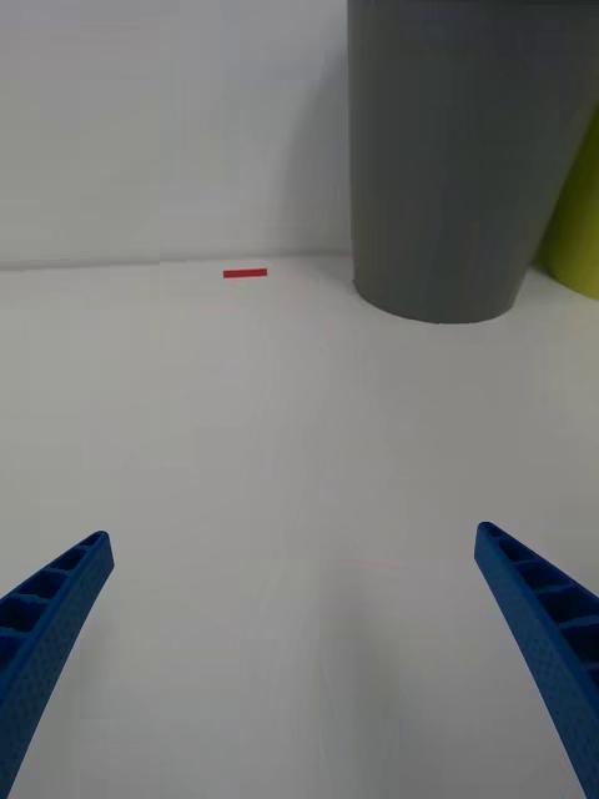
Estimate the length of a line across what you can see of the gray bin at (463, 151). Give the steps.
Physical span ≈ 16.9 cm
Edge pixels: (350, 161), (572, 161)
Span in pixels = 572 − 350 = 222 px
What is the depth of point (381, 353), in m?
0.39
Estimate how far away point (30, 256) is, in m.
0.51
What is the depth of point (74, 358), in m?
0.38
